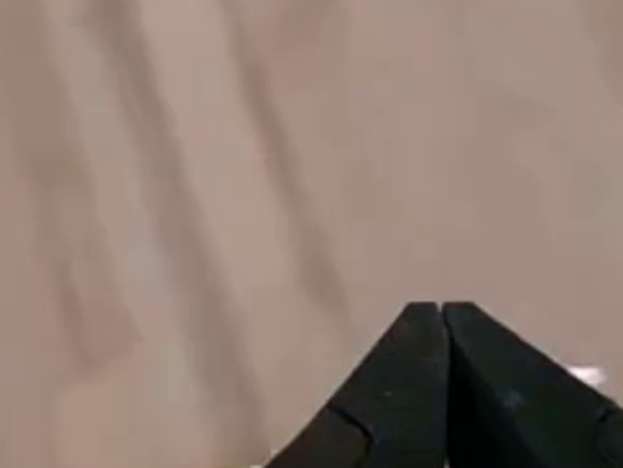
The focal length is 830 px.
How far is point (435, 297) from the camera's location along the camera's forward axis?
345 millimetres

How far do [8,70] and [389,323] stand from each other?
0.235m

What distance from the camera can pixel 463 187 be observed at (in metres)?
0.349

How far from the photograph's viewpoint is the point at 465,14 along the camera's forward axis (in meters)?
0.360

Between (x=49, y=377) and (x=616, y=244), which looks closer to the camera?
(x=616, y=244)

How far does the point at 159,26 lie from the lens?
404 mm

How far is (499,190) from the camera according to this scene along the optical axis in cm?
34.4

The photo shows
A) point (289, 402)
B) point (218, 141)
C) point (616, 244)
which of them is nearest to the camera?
point (616, 244)

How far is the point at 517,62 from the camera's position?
350 mm

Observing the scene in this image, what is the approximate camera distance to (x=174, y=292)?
1.243 feet

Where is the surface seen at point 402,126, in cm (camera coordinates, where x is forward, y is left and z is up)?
(36.1, -4.0, 4.7)

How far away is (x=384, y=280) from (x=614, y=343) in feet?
0.316

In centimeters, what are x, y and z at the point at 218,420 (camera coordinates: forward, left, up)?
(36.4, 4.0, -8.0)

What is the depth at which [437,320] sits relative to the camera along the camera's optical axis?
99 millimetres

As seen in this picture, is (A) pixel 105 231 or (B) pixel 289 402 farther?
(A) pixel 105 231

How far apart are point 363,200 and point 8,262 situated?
0.579ft

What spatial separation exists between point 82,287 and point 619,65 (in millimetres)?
260

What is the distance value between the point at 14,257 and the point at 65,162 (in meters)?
0.051

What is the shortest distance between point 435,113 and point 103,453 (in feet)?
0.689

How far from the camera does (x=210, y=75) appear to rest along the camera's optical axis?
0.392 metres

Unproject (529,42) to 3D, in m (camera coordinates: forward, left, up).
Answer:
(0.350, -0.095, 0.083)

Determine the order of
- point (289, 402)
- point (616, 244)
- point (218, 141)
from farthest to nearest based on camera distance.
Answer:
point (218, 141), point (289, 402), point (616, 244)
